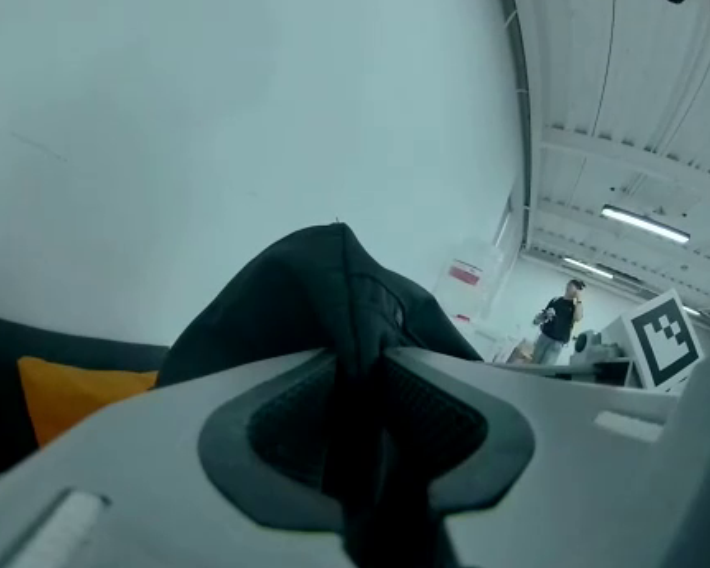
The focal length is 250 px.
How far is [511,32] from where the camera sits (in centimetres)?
95.4

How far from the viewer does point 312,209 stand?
0.610m

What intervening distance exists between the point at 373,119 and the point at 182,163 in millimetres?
515

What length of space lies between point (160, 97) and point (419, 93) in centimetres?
78.3

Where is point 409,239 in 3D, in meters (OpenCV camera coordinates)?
(0.235, -0.188, 1.041)

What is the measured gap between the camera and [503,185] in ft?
6.367

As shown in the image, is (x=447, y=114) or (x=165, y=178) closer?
(x=165, y=178)

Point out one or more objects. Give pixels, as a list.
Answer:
- distant person (559, 320)

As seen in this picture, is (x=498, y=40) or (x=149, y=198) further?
(x=498, y=40)

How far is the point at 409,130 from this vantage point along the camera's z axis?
2.410 feet

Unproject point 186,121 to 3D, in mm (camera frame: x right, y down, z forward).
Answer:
(-292, -262, 314)

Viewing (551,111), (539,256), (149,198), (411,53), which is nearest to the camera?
(149,198)

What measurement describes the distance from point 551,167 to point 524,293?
3143mm

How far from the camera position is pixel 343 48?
0.423m

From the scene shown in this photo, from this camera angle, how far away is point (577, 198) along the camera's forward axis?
105.06 inches

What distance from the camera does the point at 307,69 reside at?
1.319 ft

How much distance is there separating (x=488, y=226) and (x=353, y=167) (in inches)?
71.52

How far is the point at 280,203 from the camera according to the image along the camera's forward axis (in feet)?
1.758
